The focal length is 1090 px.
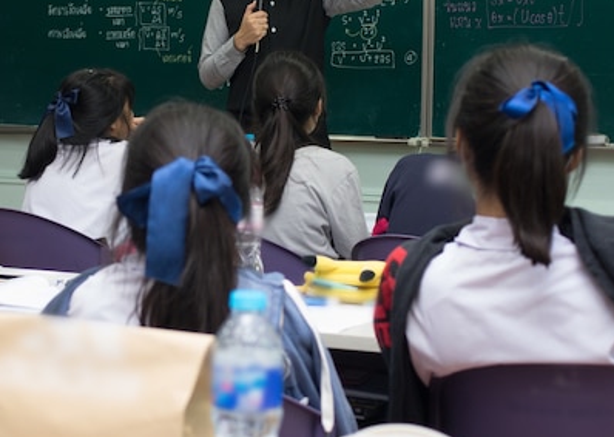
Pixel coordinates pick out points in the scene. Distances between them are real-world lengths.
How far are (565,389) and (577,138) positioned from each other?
0.41 metres

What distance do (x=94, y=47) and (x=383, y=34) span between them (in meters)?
1.52

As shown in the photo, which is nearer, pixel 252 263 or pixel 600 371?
pixel 600 371

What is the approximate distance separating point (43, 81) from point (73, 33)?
0.95 feet

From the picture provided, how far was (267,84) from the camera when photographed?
318 cm

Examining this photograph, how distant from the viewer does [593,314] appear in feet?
4.88

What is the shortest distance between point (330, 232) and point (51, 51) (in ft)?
9.15

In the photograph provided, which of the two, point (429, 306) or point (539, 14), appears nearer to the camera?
point (429, 306)

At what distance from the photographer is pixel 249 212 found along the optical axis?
4.76 feet

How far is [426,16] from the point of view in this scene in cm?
463

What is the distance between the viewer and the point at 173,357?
96 centimetres

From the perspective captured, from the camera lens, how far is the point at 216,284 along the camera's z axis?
1.33m

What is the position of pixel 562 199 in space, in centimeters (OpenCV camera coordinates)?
(34, -3, 149)

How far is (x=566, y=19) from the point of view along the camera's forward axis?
4404 mm

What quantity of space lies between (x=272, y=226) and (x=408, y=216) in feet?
1.32

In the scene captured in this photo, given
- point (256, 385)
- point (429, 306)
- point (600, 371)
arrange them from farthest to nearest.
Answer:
point (429, 306) → point (600, 371) → point (256, 385)

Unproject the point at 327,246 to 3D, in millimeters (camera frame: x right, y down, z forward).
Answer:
(60, 80, 3136)

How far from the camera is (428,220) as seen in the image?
123 inches

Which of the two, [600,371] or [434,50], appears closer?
[600,371]

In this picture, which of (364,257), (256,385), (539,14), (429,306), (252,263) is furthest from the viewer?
(539,14)

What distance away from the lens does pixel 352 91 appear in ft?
15.8

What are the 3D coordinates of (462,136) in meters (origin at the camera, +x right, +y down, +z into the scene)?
(0.23, -0.12, 1.62)

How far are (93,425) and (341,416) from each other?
670mm
